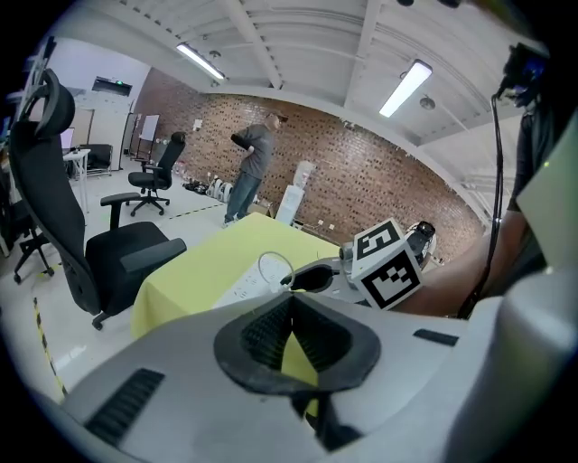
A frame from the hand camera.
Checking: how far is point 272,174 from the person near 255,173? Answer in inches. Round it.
46 inches.
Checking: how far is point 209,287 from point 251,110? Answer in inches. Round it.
137 inches.
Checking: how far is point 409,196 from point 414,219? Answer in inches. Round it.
20 inches.
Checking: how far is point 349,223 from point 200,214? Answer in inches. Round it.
108 inches.
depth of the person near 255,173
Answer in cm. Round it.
162 centimeters.
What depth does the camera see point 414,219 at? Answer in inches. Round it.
93 inches.
